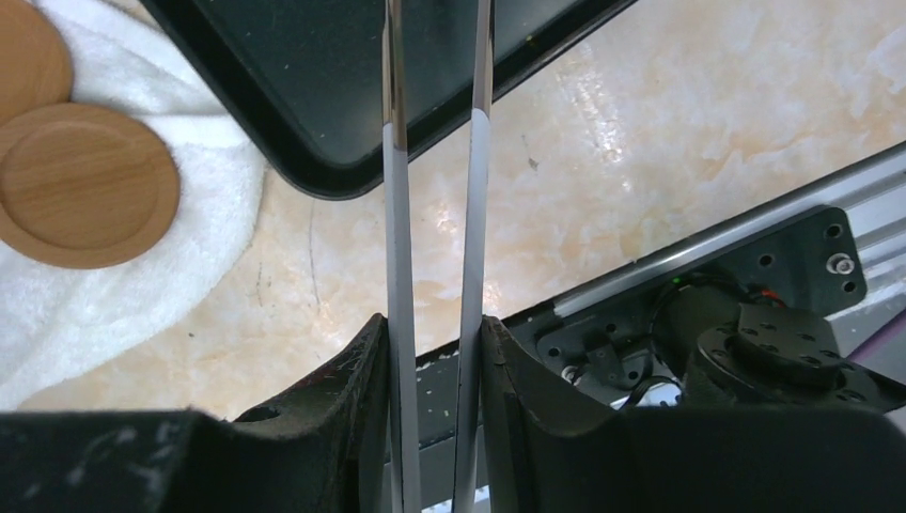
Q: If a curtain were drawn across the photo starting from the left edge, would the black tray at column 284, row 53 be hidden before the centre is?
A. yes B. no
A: A
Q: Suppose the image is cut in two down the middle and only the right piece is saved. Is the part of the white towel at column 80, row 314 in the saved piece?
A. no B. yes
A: A
